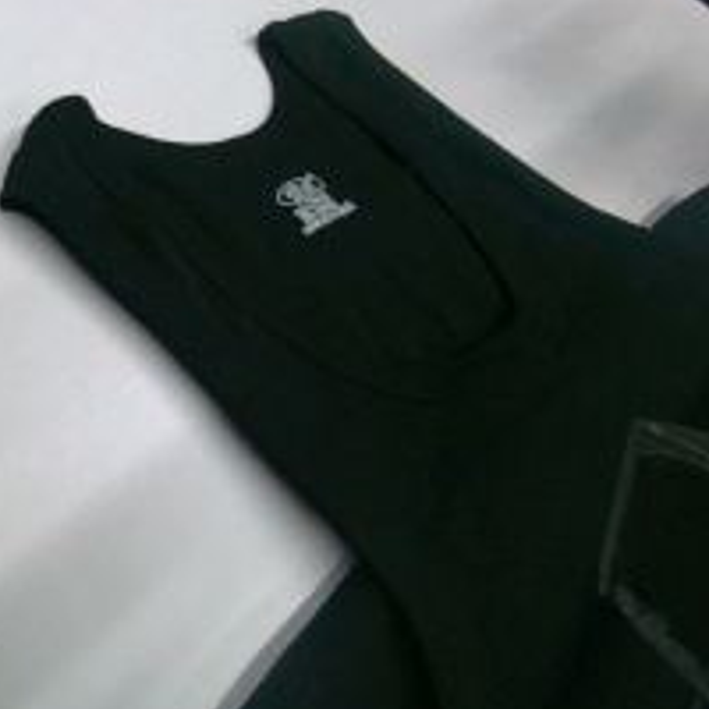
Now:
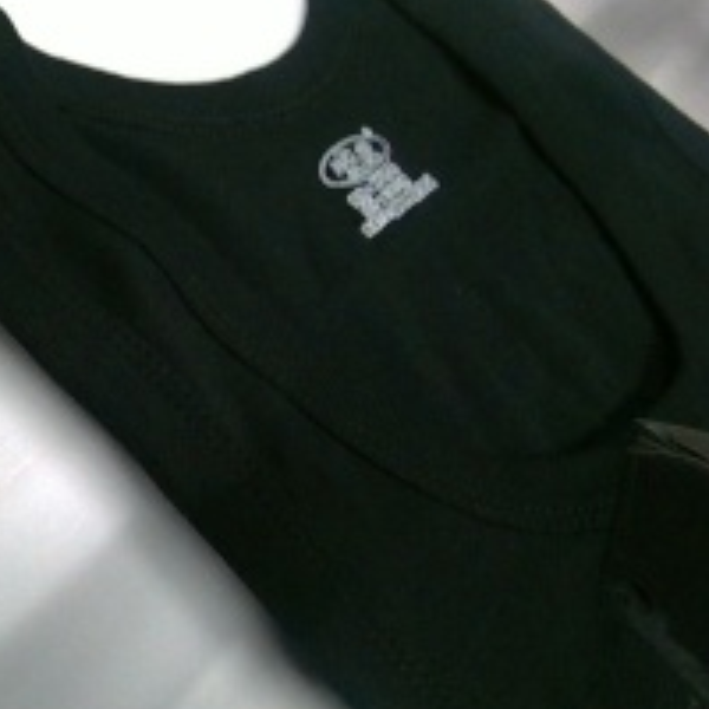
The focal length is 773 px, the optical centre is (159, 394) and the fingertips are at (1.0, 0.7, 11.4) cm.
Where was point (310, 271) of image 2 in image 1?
[268, 251]
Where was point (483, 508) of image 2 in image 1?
[375, 386]
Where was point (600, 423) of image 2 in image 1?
[459, 347]
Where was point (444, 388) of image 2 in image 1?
[354, 322]
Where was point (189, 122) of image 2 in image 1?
[195, 166]
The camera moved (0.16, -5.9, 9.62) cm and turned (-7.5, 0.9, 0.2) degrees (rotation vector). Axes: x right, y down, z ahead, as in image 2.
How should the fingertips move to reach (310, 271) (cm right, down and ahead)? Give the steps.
In image 1: (268, 251)
Lens distortion: small
With the camera's turn undone = (268, 251) rotated by (7.5, -0.9, -0.2) degrees = (258, 143)
Shift in y = 143 - 271 = -128 px
Pixels from centre = 143 - 394 = -251 px
Depth = (focal length * move down - pixels from centre * move ahead) / shift = (773 * (-5.9) - (-251) * 9.62) / (-128) = (-4560.7 - (-2414.62)) / (-128) = -2146.08 / (-128) = 16.8 cm
Right of the camera = (x - centre x) * depth / focal length = (310 - 159) * 16.8 / 773 = 3.3 cm
Down from the camera = (y - centre y) * depth / focal length = (271 - 394) * 16.8 / 773 = -2.7 cm
Offset = (right, down, depth) - fingertips = (3.3, -2.7, 16.8) - (1.0, 0.7, 11.4) = (2.3, -3.4, 5.4) cm
Between the fingers? no
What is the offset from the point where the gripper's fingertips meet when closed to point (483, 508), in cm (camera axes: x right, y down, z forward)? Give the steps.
In image 1: (375, 386)
Lens distortion: small
With the camera's turn undone = (375, 386) rotated by (7.5, -0.9, -0.2) degrees = (364, 284)
Shift in y = 284 - 508 = -224 px
Pixels from centre = 284 - 394 = -110 px
Depth = (focal length * move down - pixels from centre * move ahead) / shift = (773 * (-5.9) - (-110) * 9.62) / (-224) = (-4560.7 - (-1058.2)) / (-224) = -3502.5 / (-224) = 15.6 cm
Right of the camera = (x - centre x) * depth / focal length = (483 - 159) * 15.6 / 773 = 6.5 cm
Down from the camera = (y - centre y) * depth / focal length = (508 - 394) * 15.6 / 773 = 2.3 cm
Offset = (right, down, depth) - fingertips = (6.5, 2.3, 15.6) - (1.0, 0.7, 11.4) = (5.5, 1.6, 4.2) cm
Between the fingers? no
